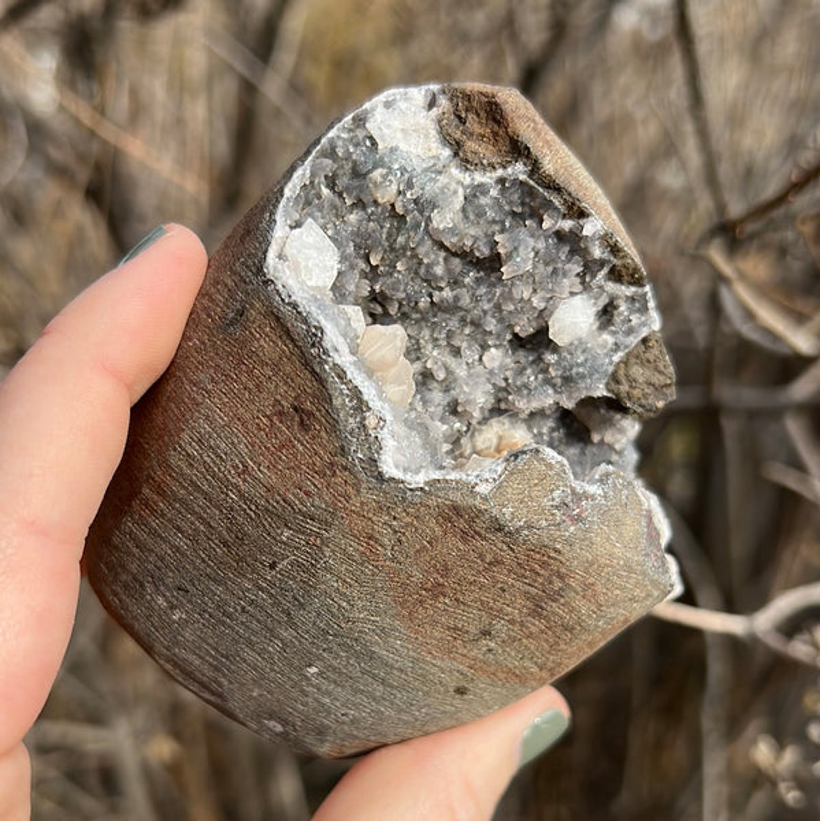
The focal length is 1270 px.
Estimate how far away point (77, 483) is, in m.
0.185
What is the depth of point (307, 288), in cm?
17.1
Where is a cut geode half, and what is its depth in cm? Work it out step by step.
Position in the image: (399, 435)
Opposite edges: (273, 736), (535, 118)
Size in the image = √((535 − 273)² + (736 − 118)²) = 671 px
Actual size ≈ 9.5 cm
Distance from the camera = focal length × actual size ÷ size in the image = 1270 × 9.5 ÷ 671 = 18.0 cm
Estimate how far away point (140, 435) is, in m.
0.189
